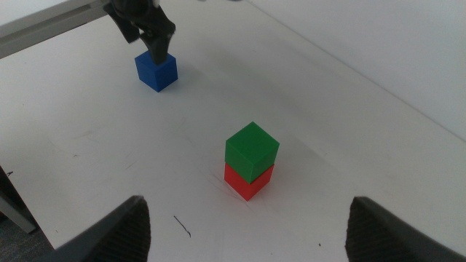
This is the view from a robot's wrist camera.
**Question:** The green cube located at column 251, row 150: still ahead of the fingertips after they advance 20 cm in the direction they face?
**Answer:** yes

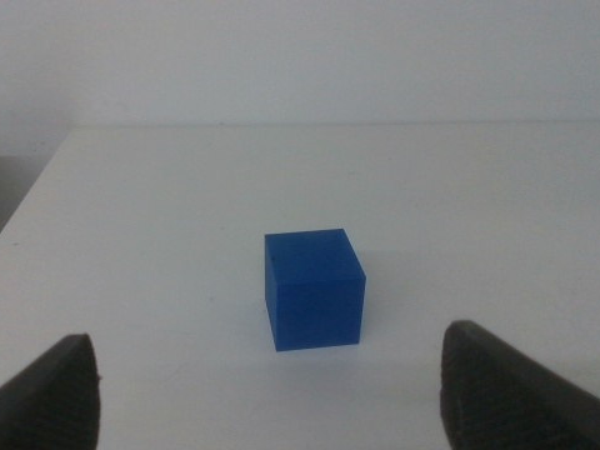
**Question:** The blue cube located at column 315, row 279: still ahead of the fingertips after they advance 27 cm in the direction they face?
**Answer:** no

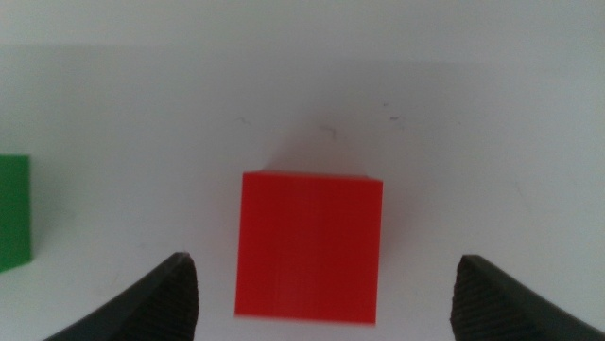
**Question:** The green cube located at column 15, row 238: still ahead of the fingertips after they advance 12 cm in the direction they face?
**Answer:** no

